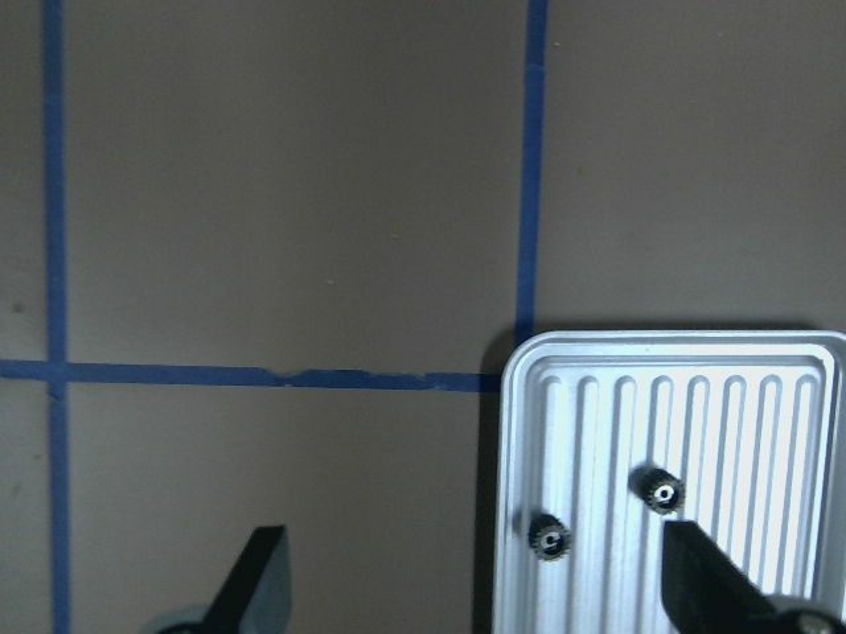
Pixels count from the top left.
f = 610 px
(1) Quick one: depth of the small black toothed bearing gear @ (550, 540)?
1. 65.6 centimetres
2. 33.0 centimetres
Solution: 2.
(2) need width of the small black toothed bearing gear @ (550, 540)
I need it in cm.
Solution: 2.3 centimetres
